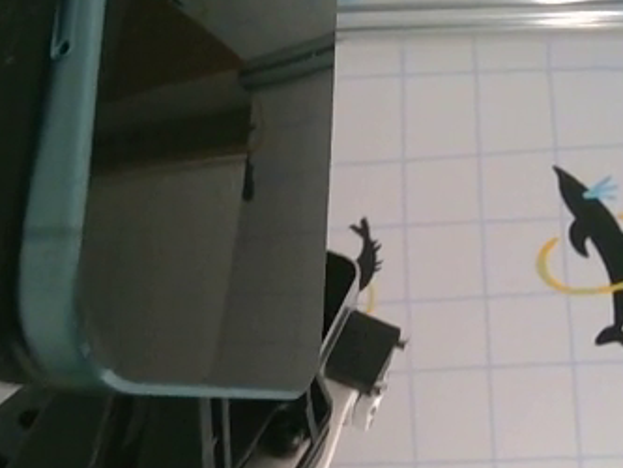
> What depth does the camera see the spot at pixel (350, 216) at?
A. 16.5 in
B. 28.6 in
B
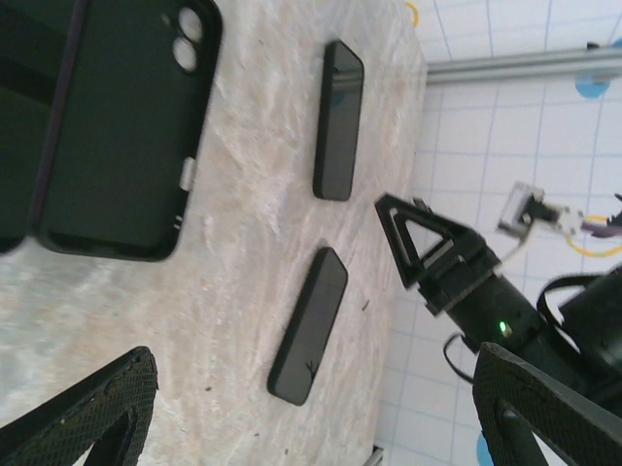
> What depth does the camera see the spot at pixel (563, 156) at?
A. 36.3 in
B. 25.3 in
B
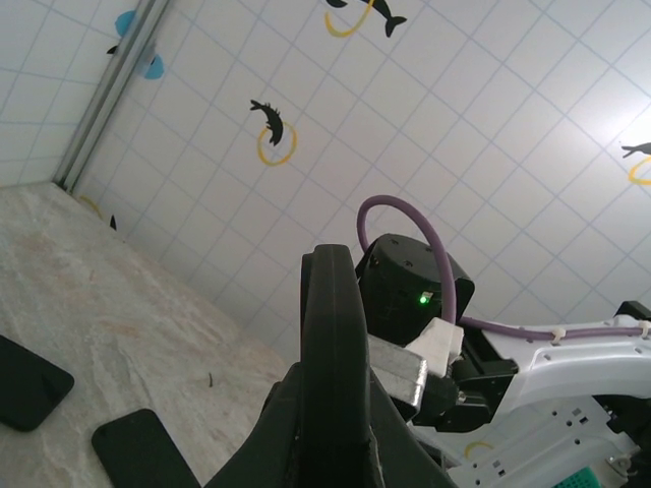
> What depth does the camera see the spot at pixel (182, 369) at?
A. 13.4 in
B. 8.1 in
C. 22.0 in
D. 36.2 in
C
